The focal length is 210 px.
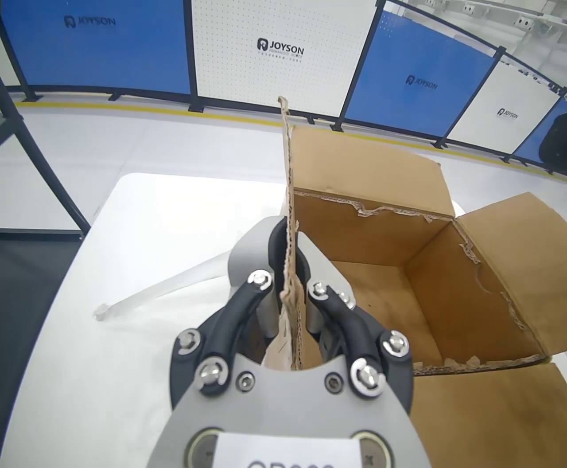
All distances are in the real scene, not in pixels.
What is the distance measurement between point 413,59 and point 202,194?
2485mm

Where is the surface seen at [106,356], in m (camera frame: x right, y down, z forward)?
(-0.251, 0.168, 0.273)

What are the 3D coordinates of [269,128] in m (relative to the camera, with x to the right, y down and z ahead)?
(-0.196, -1.045, 2.077)

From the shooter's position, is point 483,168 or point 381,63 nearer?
point 381,63

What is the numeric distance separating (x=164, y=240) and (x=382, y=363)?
431 mm

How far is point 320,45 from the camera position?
1751mm

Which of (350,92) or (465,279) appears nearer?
(465,279)

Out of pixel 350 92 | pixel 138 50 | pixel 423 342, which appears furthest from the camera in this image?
pixel 350 92

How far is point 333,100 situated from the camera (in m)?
2.134

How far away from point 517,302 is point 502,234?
0.323 feet

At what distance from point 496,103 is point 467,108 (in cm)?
36.9

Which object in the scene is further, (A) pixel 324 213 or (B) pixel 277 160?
(B) pixel 277 160

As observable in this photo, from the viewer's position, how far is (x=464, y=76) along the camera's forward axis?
2.003m

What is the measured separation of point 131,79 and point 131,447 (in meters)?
2.551

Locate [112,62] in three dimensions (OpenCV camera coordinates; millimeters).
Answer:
(-1501, -1452, 1649)

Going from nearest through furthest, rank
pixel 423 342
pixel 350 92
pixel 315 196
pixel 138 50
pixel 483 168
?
pixel 315 196 → pixel 423 342 → pixel 138 50 → pixel 350 92 → pixel 483 168

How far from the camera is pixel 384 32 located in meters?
1.699

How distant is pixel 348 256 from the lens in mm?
414

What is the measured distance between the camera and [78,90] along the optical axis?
1.767 m

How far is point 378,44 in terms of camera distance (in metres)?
1.770

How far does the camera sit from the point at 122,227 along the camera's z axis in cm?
39.9

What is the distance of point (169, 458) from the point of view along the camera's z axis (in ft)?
0.155

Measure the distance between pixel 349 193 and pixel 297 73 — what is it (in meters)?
2.148
